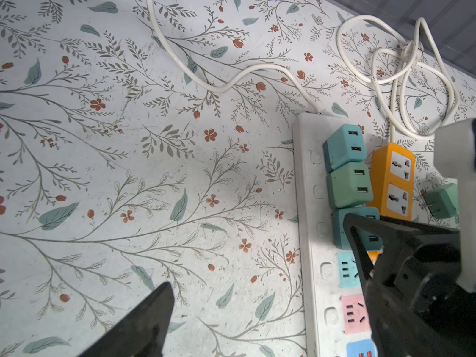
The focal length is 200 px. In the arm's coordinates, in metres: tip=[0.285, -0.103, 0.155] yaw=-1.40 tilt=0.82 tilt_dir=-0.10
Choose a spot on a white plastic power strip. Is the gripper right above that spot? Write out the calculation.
White plastic power strip: pixel (313, 127)
Where the gripper would land: (233, 265)
Gap right in the image ~ 0.093 m
Gap up in the image ~ 0.159 m
Image right, in the arm's axes = (cos(yaw), sin(yaw)) = (cos(-1.40), sin(-1.40)) = (0.170, -0.985)
Image up, in the arm's axes = (-sin(yaw), cos(yaw)) = (0.985, 0.170)
Move = gap right * image right + gap up * image up = 0.093 * (0.170, -0.985) + 0.159 * (0.985, 0.170) = (0.172, -0.065) m
Goal = tip + move = (0.285, -0.103) + (0.172, -0.065) = (0.457, -0.168) m
Length of the move = sqrt(0.172**2 + (-0.065)**2) = 0.184 m
Lined up (within 0.02 m)? 0.184 >= 0.02, so no
